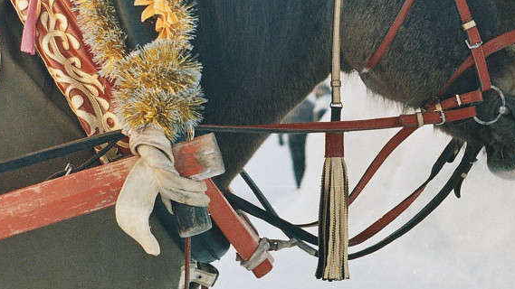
the beige tassel span across:
5 centimetres
the beige tassel long side:
27 centimetres
depth of the beige tassel:
206 centimetres
